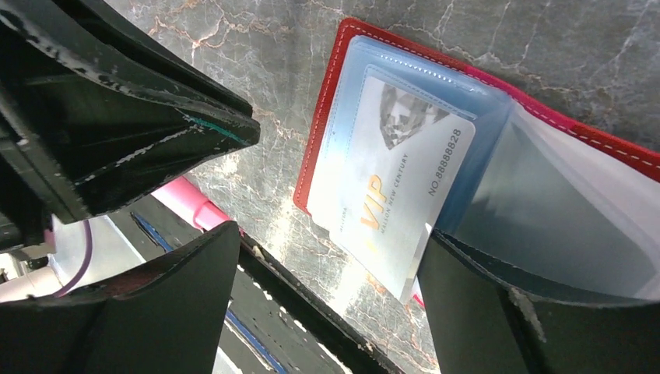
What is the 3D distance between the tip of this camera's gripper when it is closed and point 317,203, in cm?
3.4

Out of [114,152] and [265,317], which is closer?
[114,152]

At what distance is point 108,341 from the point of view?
0.061 m

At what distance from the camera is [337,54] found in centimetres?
15.6

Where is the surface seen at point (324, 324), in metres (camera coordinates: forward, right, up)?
(0.231, -0.003, -0.094)

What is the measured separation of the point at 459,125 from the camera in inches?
4.34

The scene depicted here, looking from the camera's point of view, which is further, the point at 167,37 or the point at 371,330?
the point at 167,37

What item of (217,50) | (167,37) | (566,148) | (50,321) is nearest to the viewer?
(50,321)

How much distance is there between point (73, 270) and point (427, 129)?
78.3 cm

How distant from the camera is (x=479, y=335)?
0.085 metres

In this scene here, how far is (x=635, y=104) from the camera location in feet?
0.325

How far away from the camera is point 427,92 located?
0.117 metres

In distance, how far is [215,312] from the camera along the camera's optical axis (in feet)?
0.387

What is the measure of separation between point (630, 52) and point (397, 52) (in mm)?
71

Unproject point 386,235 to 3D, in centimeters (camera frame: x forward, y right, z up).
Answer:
(14.5, 2.5, -2.0)

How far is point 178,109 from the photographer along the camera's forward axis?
126 mm

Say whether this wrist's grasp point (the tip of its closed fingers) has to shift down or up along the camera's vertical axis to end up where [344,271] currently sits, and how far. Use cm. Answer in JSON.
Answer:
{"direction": "down", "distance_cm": 3.1}

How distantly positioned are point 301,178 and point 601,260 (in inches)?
5.43

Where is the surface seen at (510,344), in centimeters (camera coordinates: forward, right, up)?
(7.0, 3.8, -3.3)

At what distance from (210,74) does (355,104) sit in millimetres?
125

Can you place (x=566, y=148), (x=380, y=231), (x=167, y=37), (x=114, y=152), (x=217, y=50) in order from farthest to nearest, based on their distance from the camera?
(x=167, y=37) > (x=217, y=50) > (x=380, y=231) > (x=114, y=152) > (x=566, y=148)

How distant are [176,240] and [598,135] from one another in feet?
1.070

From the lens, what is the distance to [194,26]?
0.217m

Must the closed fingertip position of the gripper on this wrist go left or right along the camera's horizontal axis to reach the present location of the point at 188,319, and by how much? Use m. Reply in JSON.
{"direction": "left", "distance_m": 0.039}

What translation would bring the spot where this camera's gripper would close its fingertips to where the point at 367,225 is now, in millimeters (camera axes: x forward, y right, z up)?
(4, 19, 0)

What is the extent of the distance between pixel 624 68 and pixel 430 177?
6.4 centimetres

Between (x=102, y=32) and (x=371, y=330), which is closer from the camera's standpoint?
(x=102, y=32)
